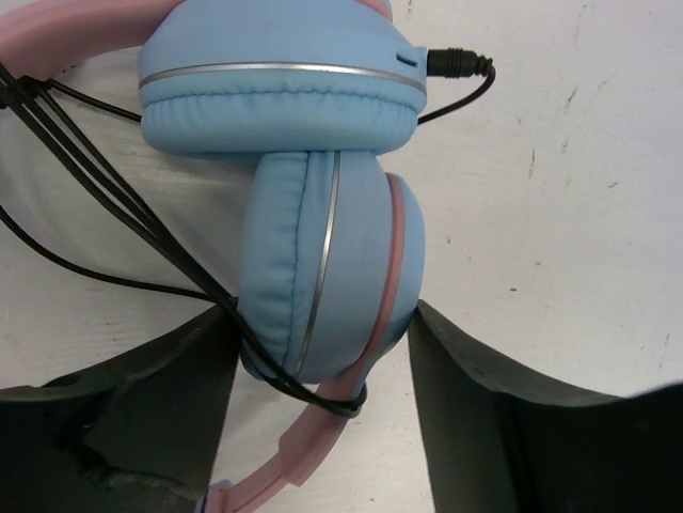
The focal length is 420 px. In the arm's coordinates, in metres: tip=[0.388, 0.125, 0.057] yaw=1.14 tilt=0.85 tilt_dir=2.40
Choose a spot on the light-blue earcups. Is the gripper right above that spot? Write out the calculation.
Light-blue earcups: pixel (280, 80)
Where the gripper would land: (324, 309)
Gap right in the picture ≈ -0.024 m
Gap up in the picture ≈ 0.064 m
Picture right, in the arm's axes = (cos(yaw), sin(yaw)) = (cos(1.14), sin(1.14)) = (0.418, 0.909)
Picture up, in the arm's axes = (-sin(yaw), cos(yaw)) = (-0.909, 0.418)
Move = gap right × picture right + gap up × picture up = -0.024 × (0.418, 0.909) + 0.064 × (-0.909, 0.418) = (-0.068, 0.005) m
Target = tip + move = (0.388, 0.125) + (-0.068, 0.005) = (0.320, 0.130) m
Distance to move = √((-0.068)² + 0.005²) = 0.068 m
Lined up (within 0.02 m)? 0.068 ≥ 0.02, so no
